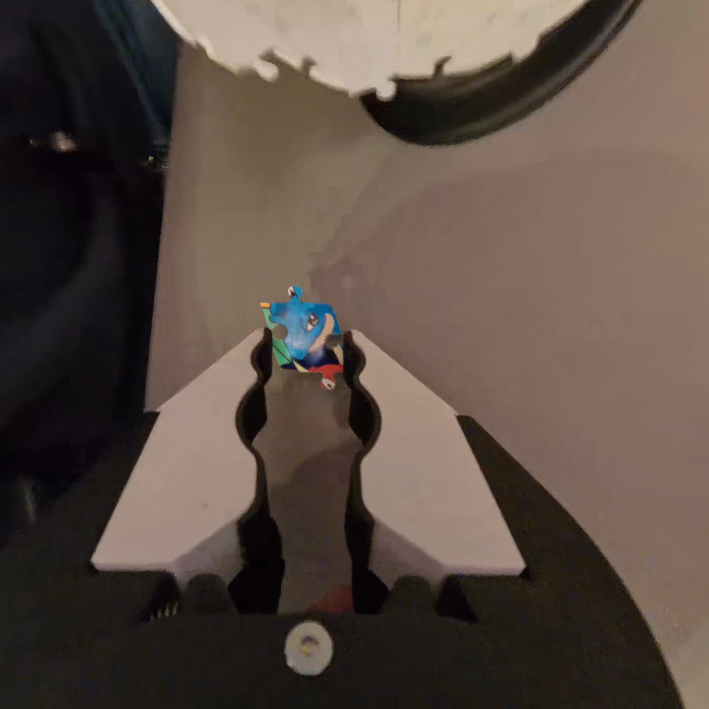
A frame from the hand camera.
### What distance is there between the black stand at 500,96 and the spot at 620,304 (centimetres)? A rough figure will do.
7 cm

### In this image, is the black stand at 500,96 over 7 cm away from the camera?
Yes

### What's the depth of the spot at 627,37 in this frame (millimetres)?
117 mm

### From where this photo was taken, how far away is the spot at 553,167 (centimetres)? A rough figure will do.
12 cm

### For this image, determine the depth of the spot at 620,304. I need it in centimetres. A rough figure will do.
11 cm

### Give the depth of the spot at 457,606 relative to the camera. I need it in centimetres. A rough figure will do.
6 cm

